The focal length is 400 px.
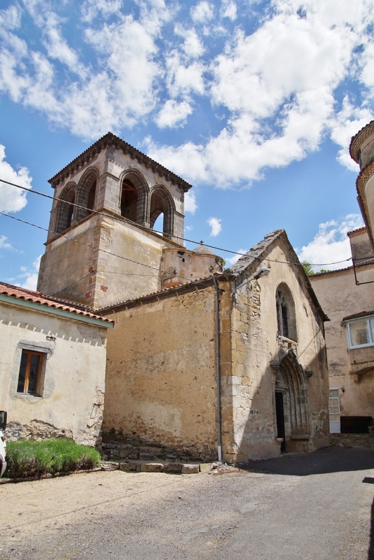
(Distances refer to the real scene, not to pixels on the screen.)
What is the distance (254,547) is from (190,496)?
2437mm

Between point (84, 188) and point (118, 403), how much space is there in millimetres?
10554

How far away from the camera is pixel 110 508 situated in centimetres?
518

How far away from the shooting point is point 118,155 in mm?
17625

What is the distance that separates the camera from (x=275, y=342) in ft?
37.9

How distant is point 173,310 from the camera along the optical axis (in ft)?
36.0

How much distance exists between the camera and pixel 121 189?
57.3 feet

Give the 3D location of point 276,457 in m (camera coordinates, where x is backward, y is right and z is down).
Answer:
(-10.36, 2.31, 4.61)

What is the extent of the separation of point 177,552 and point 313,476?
485 cm

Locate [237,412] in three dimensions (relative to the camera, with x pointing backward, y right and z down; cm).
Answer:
(-919, 117, 305)

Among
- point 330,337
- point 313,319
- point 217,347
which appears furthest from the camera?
point 330,337

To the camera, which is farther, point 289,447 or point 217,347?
point 289,447

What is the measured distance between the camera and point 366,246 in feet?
76.8

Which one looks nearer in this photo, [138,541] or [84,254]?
[138,541]

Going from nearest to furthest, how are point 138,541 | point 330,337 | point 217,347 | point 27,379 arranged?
1. point 138,541
2. point 27,379
3. point 217,347
4. point 330,337

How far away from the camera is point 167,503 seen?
18.2ft

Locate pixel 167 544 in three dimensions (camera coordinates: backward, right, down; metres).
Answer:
(-3.86, -0.19, 2.56)

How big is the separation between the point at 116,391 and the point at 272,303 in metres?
5.32

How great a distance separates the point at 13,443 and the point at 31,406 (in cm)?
101

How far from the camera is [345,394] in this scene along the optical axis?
19.5m

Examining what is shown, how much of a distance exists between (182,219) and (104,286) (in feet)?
21.3

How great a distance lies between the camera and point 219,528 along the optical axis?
4363 mm

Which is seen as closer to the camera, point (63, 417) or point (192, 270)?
point (63, 417)
